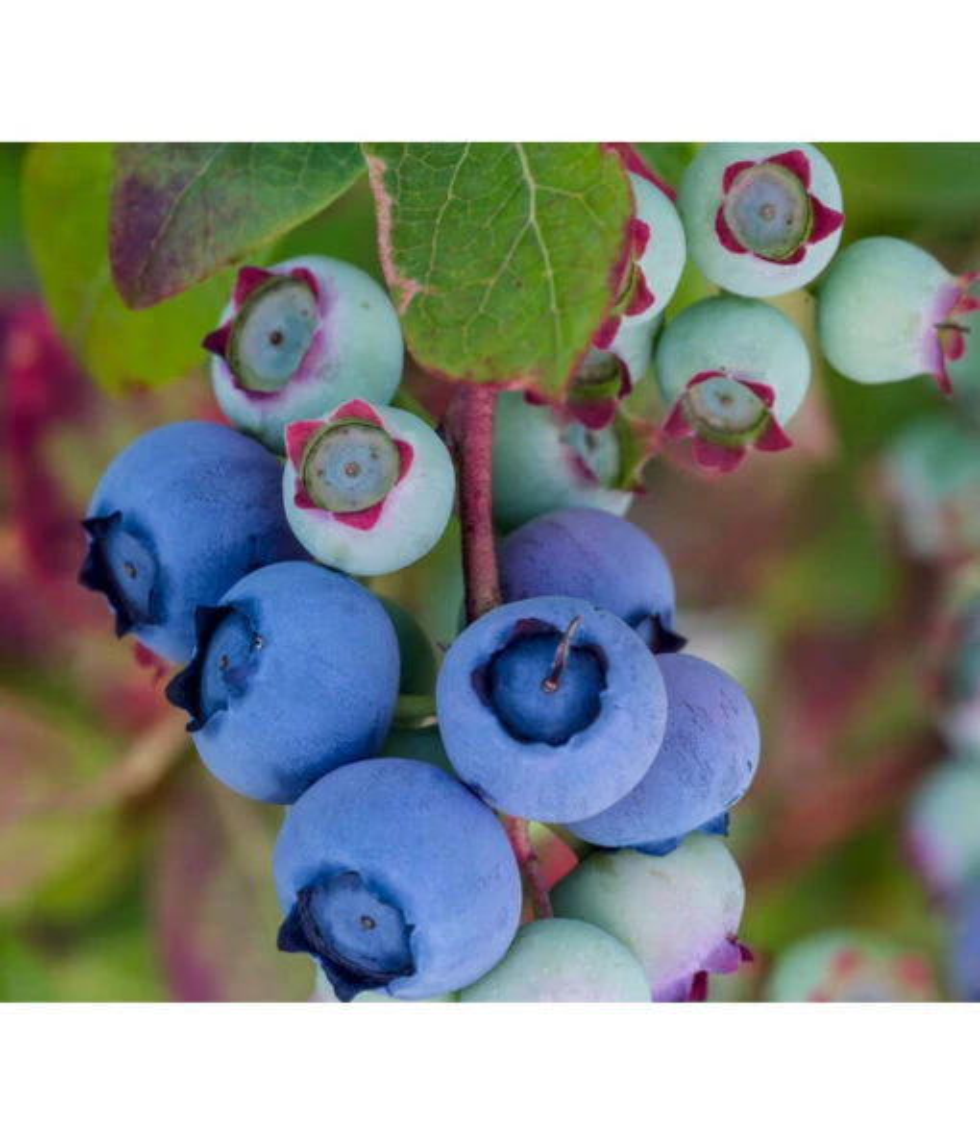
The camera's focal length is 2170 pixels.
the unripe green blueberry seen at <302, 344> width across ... 1.3 centimeters
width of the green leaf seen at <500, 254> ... 1.7 centimeters
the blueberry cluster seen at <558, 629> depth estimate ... 12.6 centimeters
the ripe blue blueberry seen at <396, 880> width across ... 1.5 centimeters
